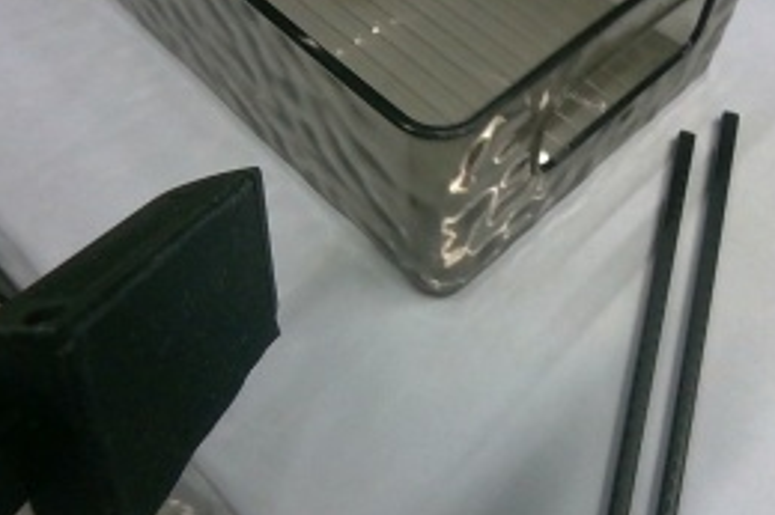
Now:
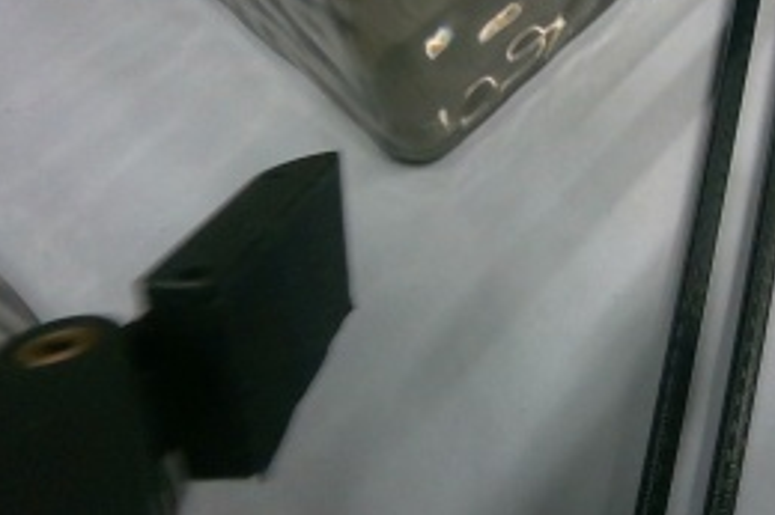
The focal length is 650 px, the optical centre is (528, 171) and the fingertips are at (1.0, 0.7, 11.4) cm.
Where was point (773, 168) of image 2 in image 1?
[696, 307]
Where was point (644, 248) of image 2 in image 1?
[605, 364]
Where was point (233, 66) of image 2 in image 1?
[298, 214]
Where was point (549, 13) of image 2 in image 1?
[541, 192]
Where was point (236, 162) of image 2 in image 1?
[298, 289]
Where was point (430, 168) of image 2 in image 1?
[448, 299]
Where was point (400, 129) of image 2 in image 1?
[438, 273]
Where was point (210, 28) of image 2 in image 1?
[280, 184]
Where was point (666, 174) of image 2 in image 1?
[620, 310]
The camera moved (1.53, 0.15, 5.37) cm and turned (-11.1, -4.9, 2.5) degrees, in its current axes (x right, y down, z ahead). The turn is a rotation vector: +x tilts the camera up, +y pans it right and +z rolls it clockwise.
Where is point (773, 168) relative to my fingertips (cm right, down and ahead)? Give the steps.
In image 1: (696, 307)
Lens distortion: small
Corrected for the turn = (696, 307) rotated by (11.1, 4.9, -2.5) degrees = (756, 172)
Shift in x = 756 − 773 = -17 px
Pixels from centre = 756 − 528 = 228 px
Depth = (focal length × move right − pixels from centre × move ahead) ÷ shift = (650 × 1.53 − 228 × 5.37) ÷ (-17) = (994.5 − 1224.36) ÷ (-17) = -229.86 ÷ (-17) = 13.5 cm
Right of the camera = (x − centre x) × depth ÷ focal length = (773 − 528) × 13.5 ÷ 650 = 5.1 cm
Down from the camera = (y − centre y) × depth ÷ focal length = (168 − 171) × 13.5 ÷ 650 = -0.1 cm
From the fingertips = (right, down, depth) − fingertips = (5.1, -0.1, 13.5) − (1.0, 0.7, 11.4) = (4.1, -0.8, 2.1) cm
If I closed now, would that point be between the fingertips? no
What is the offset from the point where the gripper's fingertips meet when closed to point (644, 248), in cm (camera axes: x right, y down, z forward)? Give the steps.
In image 1: (605, 364)
Lens distortion: small
Corrected for the turn = (605, 364) rotated by (11.1, 4.9, -2.5) degrees = (664, 230)
Shift in x = 664 − 644 = 20 px
Pixels from centre = 664 − 528 = 136 px
Depth = (focal length × move right − pixels from centre × move ahead) ÷ shift = (650 × 1.53 − 136 × 5.37) ÷ 20 = (994.5 − 730.32) ÷ 20 = 264.18 ÷ 20 = 13.2 cm
Right of the camera = (x − centre x) × depth ÷ focal length = (644 − 528) × 13.2 ÷ 650 = 2.4 cm
Down from the camera = (y − centre y) × depth ÷ focal length = (248 − 171) × 13.2 ÷ 650 = 1.6 cm
From the fingertips = (right, down, depth) − fingertips = (2.4, 1.6, 13.2) − (1.0, 0.7, 11.4) = (1.4, 0.9, 1.8) cm
If I closed now, would that point be between the fingertips? no
